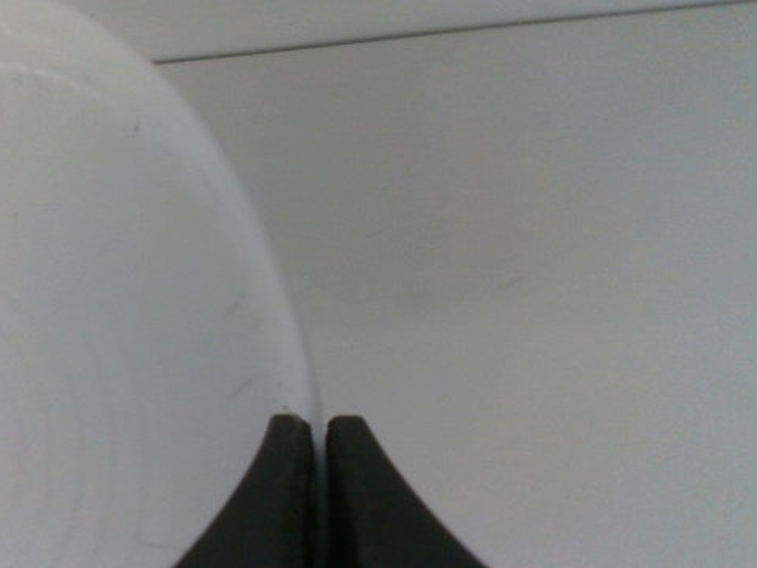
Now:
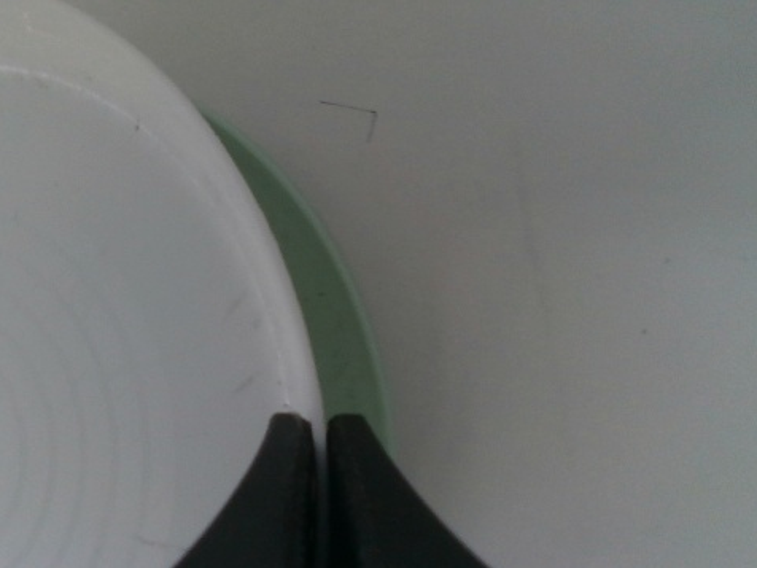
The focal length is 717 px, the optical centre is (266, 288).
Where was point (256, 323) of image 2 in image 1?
moved
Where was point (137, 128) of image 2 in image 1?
moved
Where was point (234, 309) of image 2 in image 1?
moved
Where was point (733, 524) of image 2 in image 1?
out of view
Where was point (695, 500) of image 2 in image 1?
out of view
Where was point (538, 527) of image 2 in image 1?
out of view
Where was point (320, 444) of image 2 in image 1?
on the gripper
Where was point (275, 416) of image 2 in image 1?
on the gripper
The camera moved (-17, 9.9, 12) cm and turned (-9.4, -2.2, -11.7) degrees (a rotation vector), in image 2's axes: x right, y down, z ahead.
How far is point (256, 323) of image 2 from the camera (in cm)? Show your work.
Same point in image 1: it moved, so can't triangulate
Estimated depth ≈ 14.3 cm
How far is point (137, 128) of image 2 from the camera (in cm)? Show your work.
Same point in image 1: it moved, so can't triangulate
Estimated depth ≈ 15.0 cm
